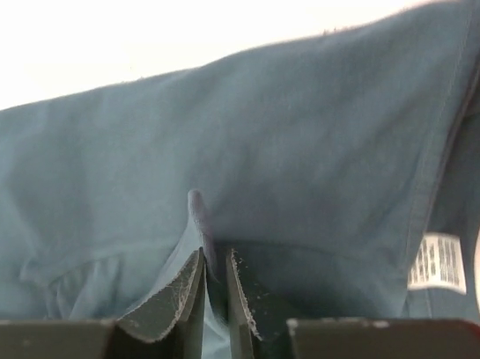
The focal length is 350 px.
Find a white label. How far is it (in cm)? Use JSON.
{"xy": [437, 267], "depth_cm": 16.9}
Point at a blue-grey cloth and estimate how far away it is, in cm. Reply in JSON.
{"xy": [313, 142], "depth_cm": 17.1}
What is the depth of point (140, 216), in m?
0.22
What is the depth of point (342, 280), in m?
0.17
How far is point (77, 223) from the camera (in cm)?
23.2
